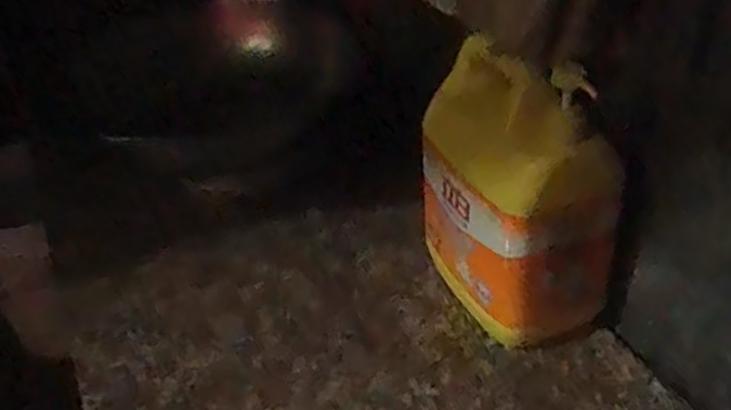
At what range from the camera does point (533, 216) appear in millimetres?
675

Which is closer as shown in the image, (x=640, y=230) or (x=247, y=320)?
(x=640, y=230)

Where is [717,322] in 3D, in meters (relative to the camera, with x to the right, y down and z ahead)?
(0.316, 0.106, 0.673)

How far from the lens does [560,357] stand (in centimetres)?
75.5

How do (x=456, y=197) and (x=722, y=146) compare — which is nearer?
(x=722, y=146)

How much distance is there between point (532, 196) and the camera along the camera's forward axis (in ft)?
2.175

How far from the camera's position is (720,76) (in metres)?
0.622

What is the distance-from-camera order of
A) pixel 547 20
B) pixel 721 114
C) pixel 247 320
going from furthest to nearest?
pixel 247 320, pixel 547 20, pixel 721 114

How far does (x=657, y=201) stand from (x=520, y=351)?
0.663 ft

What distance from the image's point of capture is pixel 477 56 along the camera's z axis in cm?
74.9

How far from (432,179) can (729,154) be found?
28.0 cm

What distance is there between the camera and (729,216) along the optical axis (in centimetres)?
64.0

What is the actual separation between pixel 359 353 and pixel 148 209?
0.443 meters

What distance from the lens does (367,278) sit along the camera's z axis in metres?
0.878

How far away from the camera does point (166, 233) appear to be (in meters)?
1.095

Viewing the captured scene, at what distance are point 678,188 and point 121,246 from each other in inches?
31.94

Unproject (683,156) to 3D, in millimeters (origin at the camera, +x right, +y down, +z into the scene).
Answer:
(284, -43, 666)

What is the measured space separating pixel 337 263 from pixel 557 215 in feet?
1.003

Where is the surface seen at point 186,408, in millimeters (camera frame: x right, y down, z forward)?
(-175, 200, 750)

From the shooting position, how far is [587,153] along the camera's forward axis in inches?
25.42

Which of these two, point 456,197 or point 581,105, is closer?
point 581,105

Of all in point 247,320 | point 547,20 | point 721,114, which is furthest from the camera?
point 247,320

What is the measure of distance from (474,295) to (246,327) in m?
0.254
